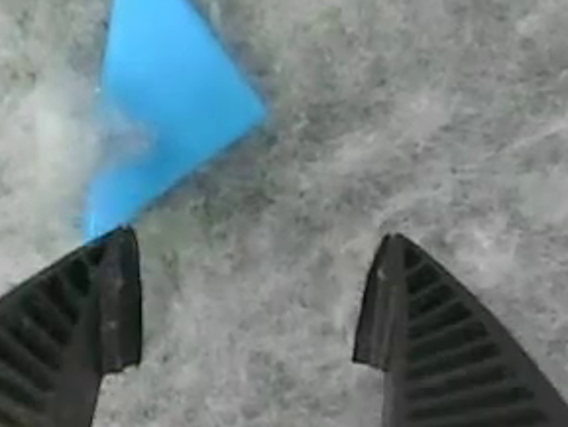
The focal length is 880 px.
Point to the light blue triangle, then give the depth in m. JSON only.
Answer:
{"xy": [168, 89], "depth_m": 0.127}

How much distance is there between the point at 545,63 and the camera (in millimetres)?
139

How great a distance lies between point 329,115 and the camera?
13.7cm

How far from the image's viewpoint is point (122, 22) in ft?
0.41

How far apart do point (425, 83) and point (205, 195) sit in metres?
0.04

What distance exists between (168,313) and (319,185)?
0.103 ft

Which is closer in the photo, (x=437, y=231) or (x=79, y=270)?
(x=79, y=270)

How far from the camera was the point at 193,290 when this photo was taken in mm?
142

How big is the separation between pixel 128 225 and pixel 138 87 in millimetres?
22

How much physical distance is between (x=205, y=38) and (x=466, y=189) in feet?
0.16

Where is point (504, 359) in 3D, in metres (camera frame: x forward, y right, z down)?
(0.109, 0.026, 0.017)

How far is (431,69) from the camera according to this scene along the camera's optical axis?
0.14 meters

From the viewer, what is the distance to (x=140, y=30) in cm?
12.4

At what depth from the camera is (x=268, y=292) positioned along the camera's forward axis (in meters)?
0.14

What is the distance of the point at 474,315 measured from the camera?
0.12 m

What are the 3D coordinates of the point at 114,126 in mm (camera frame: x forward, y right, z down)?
(125, -24, -12)

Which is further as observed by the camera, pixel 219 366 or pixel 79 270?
pixel 219 366
